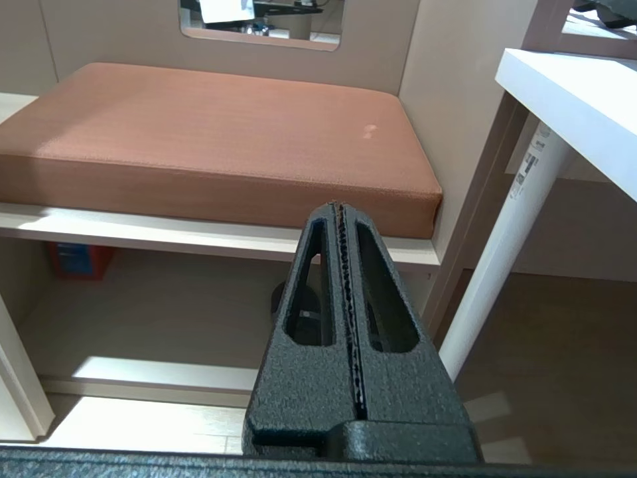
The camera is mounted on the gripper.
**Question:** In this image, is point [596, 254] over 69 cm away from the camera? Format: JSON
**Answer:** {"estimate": true}

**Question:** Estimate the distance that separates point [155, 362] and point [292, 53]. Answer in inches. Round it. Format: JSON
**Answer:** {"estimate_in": 28}

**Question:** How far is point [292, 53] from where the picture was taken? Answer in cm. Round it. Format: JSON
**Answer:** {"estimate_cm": 92}

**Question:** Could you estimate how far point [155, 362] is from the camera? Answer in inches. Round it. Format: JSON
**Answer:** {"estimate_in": 33}

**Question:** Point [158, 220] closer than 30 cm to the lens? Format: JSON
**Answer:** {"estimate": false}

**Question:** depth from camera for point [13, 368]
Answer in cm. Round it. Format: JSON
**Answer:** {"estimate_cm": 63}

